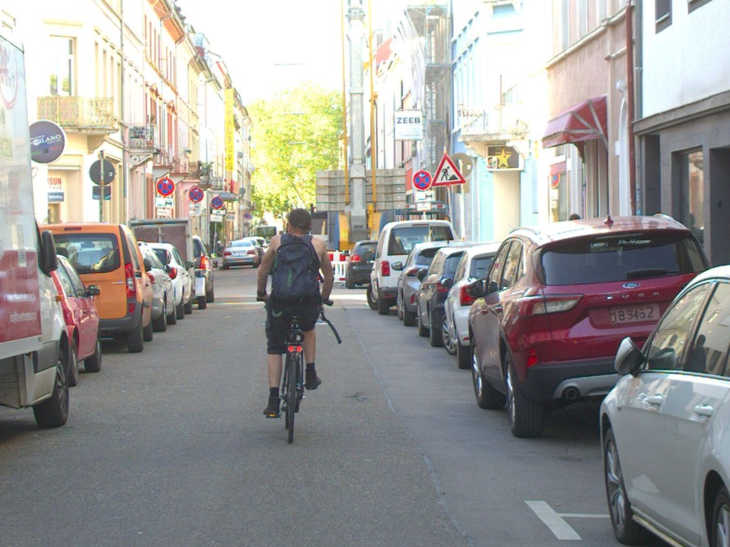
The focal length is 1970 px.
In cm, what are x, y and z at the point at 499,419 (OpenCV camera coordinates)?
(116, 125, 1702)

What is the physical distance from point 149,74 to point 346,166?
9.30 m

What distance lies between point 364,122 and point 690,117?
40.8 meters

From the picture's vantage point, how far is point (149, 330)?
26717mm

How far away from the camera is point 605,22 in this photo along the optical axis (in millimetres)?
39042

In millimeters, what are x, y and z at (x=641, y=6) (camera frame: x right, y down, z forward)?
(4752, -4563, 33970)

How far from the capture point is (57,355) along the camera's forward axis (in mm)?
15344

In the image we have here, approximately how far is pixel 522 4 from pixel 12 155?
4712cm

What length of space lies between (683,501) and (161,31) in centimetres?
7193

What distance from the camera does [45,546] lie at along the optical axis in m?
10.2

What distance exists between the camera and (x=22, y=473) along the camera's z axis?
525 inches

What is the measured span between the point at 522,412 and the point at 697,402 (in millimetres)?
6979

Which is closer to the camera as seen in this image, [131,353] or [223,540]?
[223,540]

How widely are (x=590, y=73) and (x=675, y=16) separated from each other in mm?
9344

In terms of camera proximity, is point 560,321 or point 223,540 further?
point 560,321

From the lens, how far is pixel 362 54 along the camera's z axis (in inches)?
2694

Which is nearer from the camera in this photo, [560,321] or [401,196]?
[560,321]

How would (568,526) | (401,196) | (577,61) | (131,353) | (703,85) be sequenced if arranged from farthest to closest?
(401,196) > (577,61) > (703,85) > (131,353) > (568,526)

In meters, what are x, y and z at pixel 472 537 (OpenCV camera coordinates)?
(0.56, 1.37, 10.27)

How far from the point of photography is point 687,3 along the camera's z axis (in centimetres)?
3005

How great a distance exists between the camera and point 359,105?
225 ft

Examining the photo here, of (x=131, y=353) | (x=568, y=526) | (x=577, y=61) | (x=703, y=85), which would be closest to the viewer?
(x=568, y=526)

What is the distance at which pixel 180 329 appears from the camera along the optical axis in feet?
106
